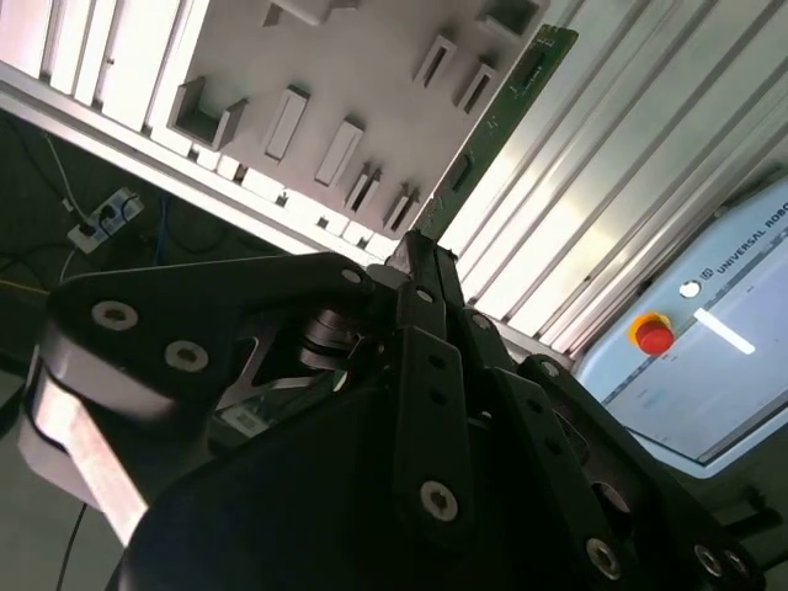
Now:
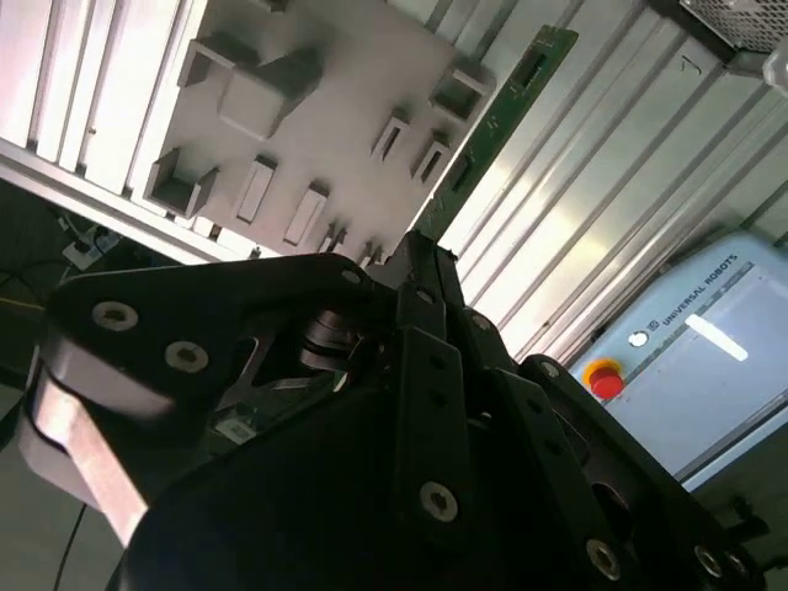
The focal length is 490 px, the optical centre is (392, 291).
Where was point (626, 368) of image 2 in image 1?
[675, 322]
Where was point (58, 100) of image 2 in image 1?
[74, 23]
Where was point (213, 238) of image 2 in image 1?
[238, 181]
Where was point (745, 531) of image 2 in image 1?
[755, 524]
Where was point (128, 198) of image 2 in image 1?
[148, 136]
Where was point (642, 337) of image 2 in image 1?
[693, 288]
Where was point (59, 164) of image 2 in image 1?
[75, 97]
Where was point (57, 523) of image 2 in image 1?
[61, 512]
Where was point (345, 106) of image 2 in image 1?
[385, 28]
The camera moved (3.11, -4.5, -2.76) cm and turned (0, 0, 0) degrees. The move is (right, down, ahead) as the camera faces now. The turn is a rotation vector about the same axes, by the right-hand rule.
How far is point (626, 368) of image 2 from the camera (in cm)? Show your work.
Same point in image 1: (675, 322)
Lens distortion: small
Without the rotation = (675, 322) rotated by (0, 0, 0) degrees = (675, 322)
Disparity in x = 675 - 626 = 49 px
Pixels from centre = 675 - 392 = 283 px
Depth = (focal length × move right - pixels from centre × move ahead) / disparity = (490 × 3.11 - 283 × (-2.76)) / 49 = (1523.9 - (-781.08)) / 49 = 2304.98 / 49 = 47.0 cm
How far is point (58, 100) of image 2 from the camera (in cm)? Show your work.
Same point in image 1: (74, 23)
Lens distortion: small
Without the rotation = (74, 23) rotated by (0, 0, 0) degrees = (74, 23)
Disparity in y = 23 - 100 = -77 px
Pixels from centre = 23 - 291 = -268 px
Depth = (focal length × move down - pixels from centre × move ahead) / disparity = (490 × (-4.5) - (-268) × (-2.76)) / (-77) = (-2205 - 739.68) / (-77) = -2944.68 / (-77) = 38.2 cm
